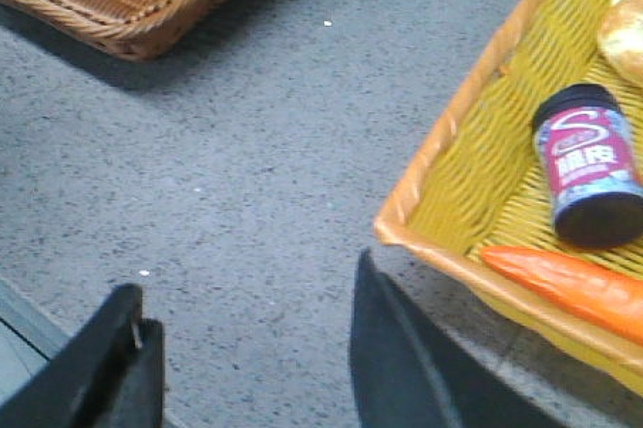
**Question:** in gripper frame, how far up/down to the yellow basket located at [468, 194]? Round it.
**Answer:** 9 cm down

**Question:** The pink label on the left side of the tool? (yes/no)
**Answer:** no

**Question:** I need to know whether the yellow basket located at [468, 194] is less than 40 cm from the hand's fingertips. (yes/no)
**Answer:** yes

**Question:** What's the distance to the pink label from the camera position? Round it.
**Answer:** 36 cm

